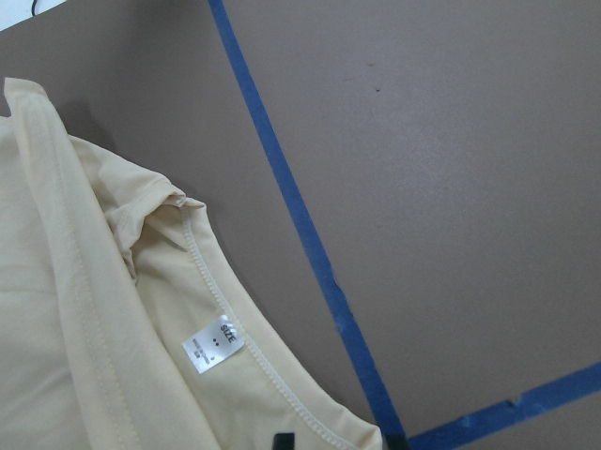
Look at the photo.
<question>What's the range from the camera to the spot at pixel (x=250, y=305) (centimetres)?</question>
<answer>22.9 centimetres.</answer>
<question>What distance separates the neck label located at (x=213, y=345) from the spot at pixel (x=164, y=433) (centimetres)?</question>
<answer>4.5 centimetres.</answer>
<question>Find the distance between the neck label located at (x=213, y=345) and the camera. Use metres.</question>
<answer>0.224 metres.</answer>
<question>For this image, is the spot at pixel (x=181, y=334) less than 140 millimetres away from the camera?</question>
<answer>No.</answer>
